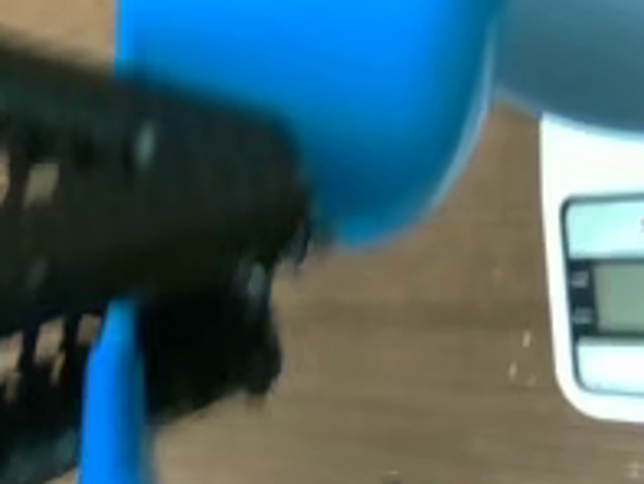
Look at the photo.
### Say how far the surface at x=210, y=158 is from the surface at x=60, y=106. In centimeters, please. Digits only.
1.6

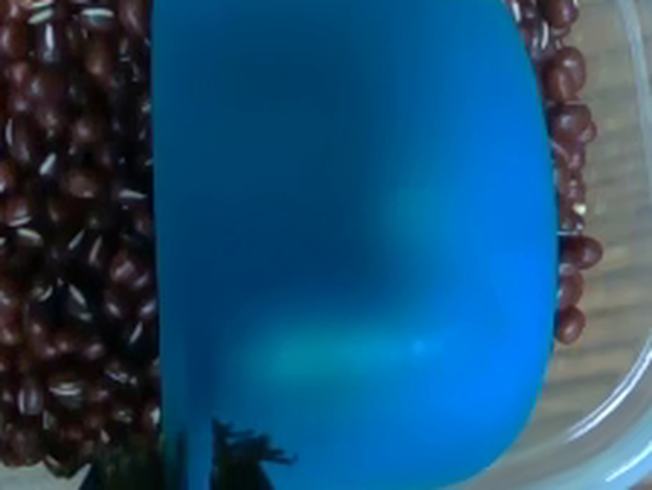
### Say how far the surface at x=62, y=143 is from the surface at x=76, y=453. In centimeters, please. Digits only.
5.5

